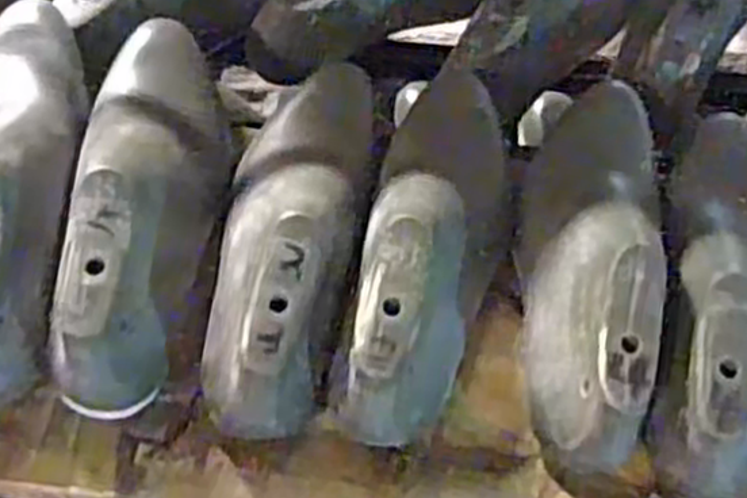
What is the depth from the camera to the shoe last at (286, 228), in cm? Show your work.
Edges: (333, 62), (238, 439)
True span parallel to the image plane ≈ 20.7 cm
Apparent span = √((333 − 238)² + (439 − 62)²) = 389 px
Focal length ≈ 1040 px
Distance from the camera = focal length × true span / apparent span = 1040 × 20.7 / 389 = 55.3 cm
